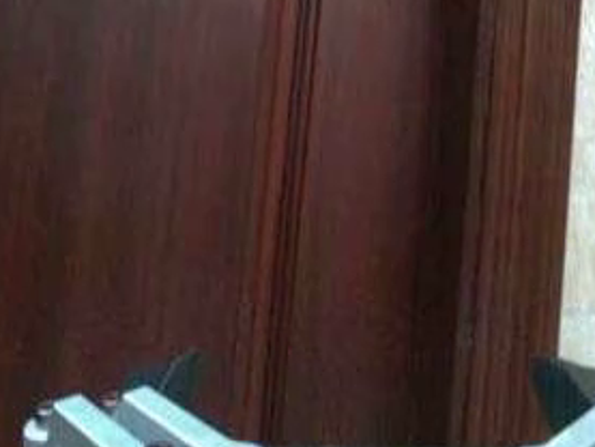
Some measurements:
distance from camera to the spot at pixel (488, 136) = 20.5 in.
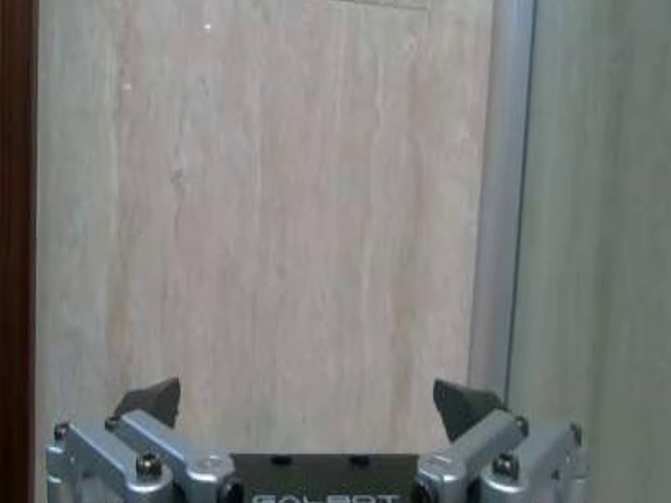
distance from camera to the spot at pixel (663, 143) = 26.7 in.
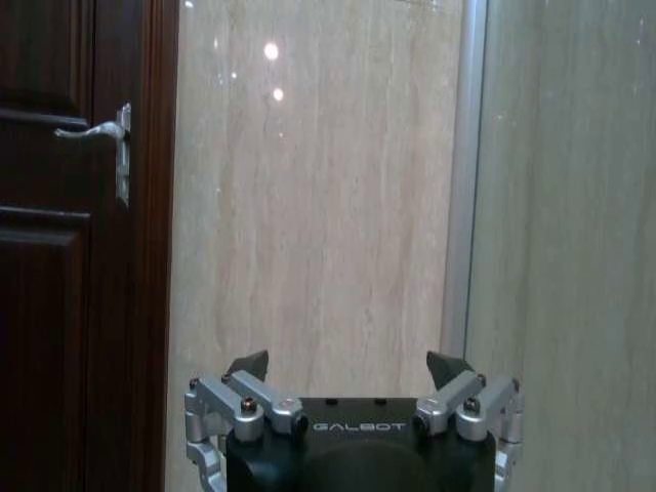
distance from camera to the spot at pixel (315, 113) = 22.8 in.
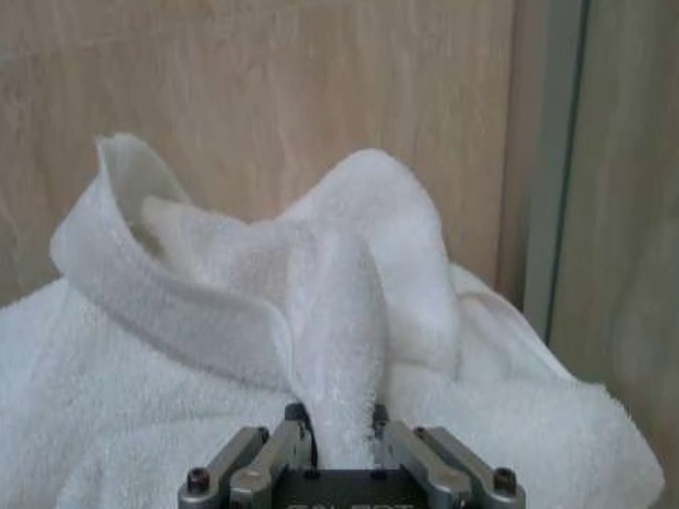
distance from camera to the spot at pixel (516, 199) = 14.3 in.
